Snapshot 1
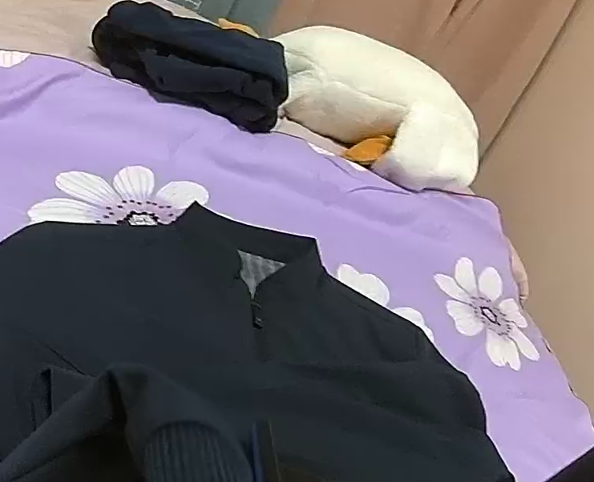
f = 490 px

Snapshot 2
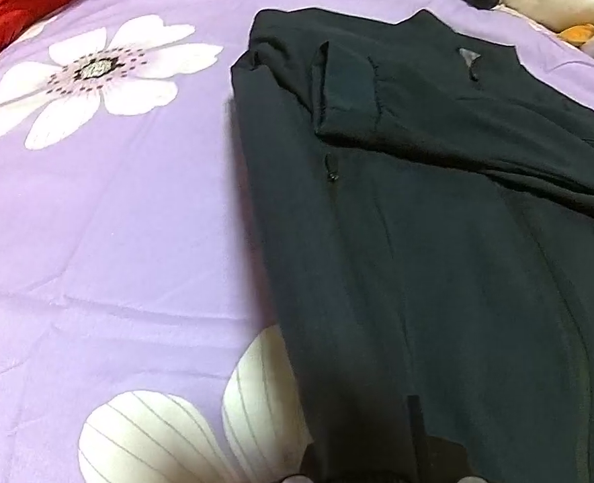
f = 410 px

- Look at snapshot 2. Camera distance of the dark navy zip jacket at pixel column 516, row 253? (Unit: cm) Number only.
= 26.2
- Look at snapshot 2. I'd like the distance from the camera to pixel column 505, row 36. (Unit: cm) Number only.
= 58.1
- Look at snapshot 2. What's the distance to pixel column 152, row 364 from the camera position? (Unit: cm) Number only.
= 19.3
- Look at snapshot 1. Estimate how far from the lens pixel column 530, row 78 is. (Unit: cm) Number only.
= 154.1
